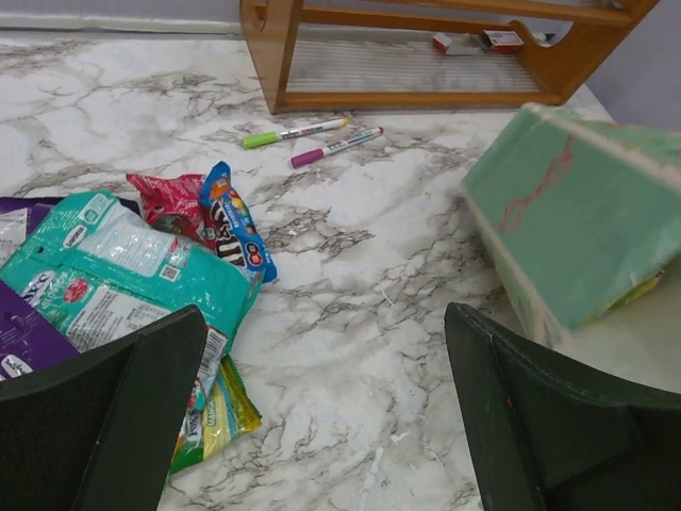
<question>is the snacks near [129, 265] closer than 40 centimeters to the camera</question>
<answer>Yes</answer>
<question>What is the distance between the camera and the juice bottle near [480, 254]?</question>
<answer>I can't find the juice bottle in this picture.</answer>
